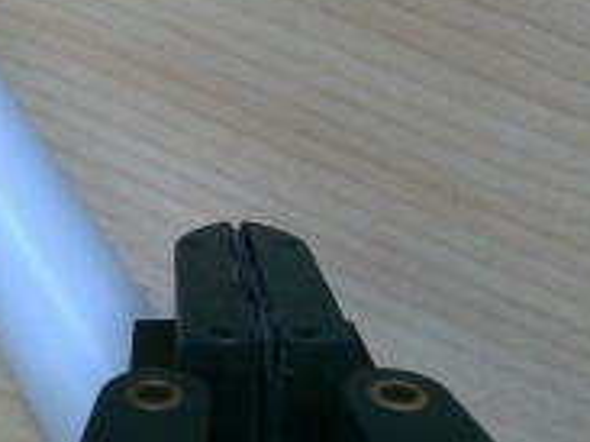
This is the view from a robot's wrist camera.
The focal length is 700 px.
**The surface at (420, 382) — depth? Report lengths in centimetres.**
7.5 cm.

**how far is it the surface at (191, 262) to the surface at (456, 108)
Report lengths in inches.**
3.3 in.

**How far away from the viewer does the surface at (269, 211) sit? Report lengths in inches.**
5.5 in.

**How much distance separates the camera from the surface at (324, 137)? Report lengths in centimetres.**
14.9 cm.

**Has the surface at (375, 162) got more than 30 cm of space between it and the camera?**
Nope.

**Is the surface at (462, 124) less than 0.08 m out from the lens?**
Nope.

